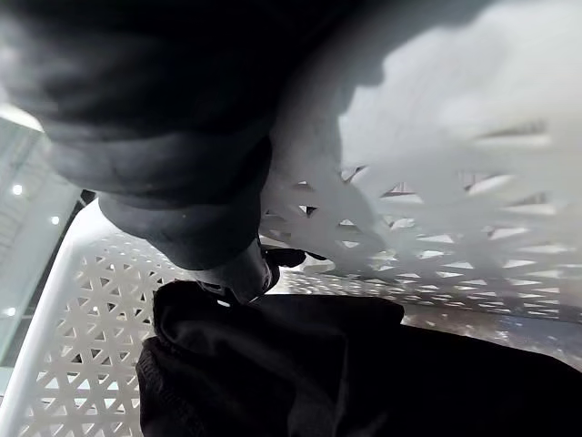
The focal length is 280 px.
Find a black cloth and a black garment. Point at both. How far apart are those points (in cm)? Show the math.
Black cloth: at (297, 366), depth: about 14.0 cm
Black garment: at (152, 95), depth: about 4.1 cm
Difference in the image plane: about 9.3 cm
Depth difference = 14.0 - 4.1 = 9.9 cm
Total distance = sqrt(difference in the image plane^2 + depth difference^2) = sqrt(9.3^2 + 9.9^2) = 13.6 cm
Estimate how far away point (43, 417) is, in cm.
16.3
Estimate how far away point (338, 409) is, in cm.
12.8
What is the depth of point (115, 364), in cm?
19.6
